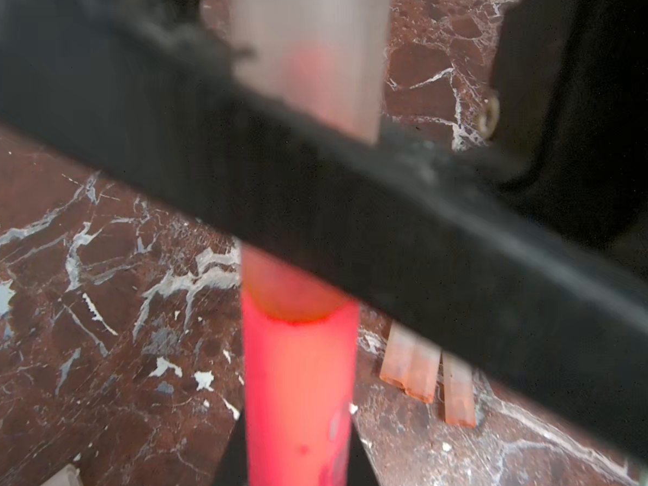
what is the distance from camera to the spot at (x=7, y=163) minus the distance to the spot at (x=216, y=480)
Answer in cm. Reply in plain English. How much farther the spot at (x=7, y=163) is than the spot at (x=216, y=480) from the camera: 16.1 cm.
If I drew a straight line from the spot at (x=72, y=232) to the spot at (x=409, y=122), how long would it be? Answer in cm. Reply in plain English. The distance separating the spot at (x=72, y=232) and the spot at (x=409, y=122) is roughly 26.2 cm.
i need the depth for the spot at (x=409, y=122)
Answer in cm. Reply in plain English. Measured from the camera, the spot at (x=409, y=122) is 30.9 cm away.
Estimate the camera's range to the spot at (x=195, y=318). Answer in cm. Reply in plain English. The camera sees the spot at (x=195, y=318) at a depth of 21.5 cm.
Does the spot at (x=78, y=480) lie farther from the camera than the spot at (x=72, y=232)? no
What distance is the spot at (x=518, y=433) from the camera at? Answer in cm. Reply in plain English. By my estimate, the spot at (x=518, y=433) is 22.6 cm from the camera.
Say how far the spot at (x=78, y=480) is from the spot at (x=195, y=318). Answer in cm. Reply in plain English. The 3D distance between the spot at (x=78, y=480) and the spot at (x=195, y=318) comes to 8.5 cm.
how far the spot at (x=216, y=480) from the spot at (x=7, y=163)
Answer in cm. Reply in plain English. Going straight from the spot at (x=216, y=480) to the spot at (x=7, y=163) covers 26.8 cm.
